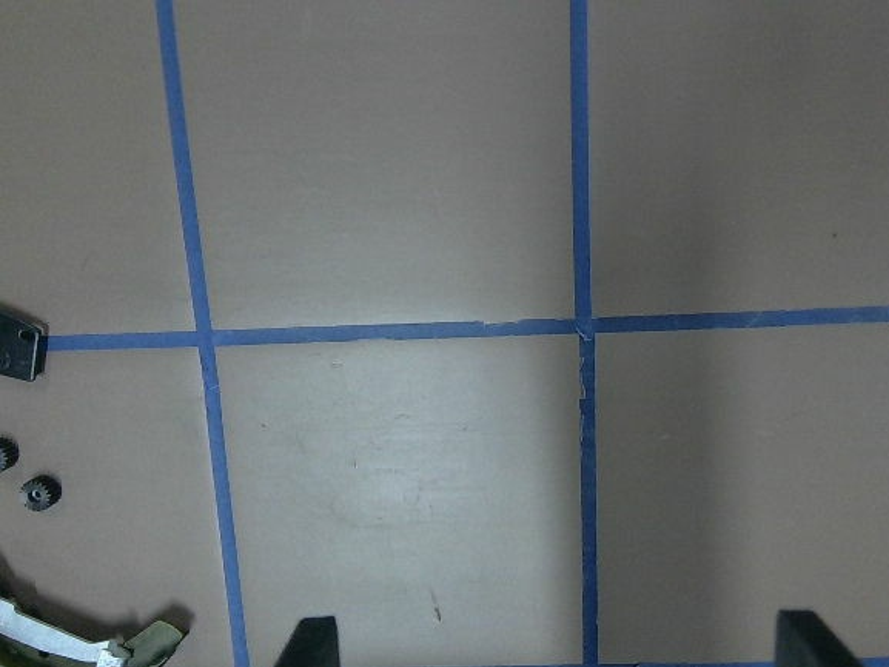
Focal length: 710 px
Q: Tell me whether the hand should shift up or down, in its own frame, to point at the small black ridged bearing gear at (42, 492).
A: Down
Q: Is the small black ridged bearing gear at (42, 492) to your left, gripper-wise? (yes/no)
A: Yes
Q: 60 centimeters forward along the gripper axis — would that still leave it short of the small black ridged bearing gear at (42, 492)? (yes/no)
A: No
